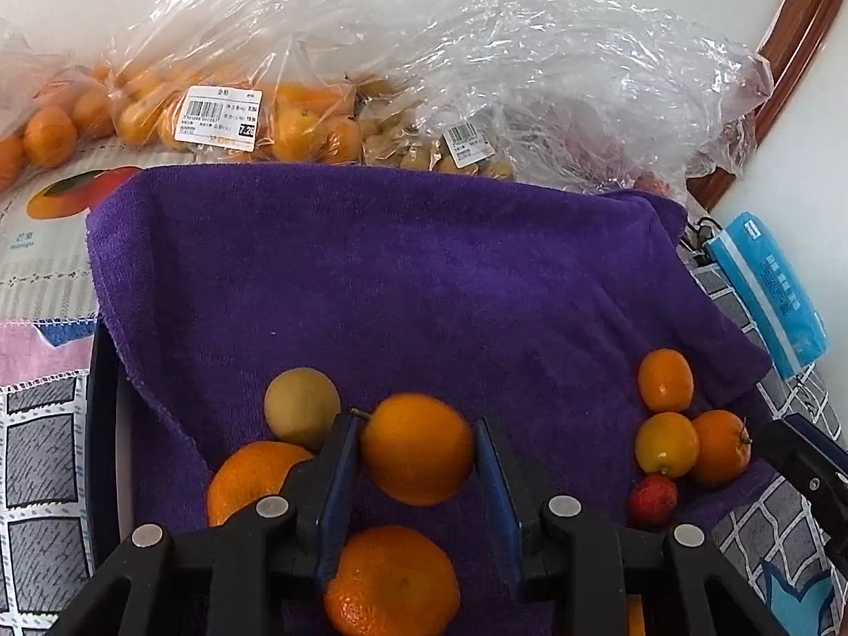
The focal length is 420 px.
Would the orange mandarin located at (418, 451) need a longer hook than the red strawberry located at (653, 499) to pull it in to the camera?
no
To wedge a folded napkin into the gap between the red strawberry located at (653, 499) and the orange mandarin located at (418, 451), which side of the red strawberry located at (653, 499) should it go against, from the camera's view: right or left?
left
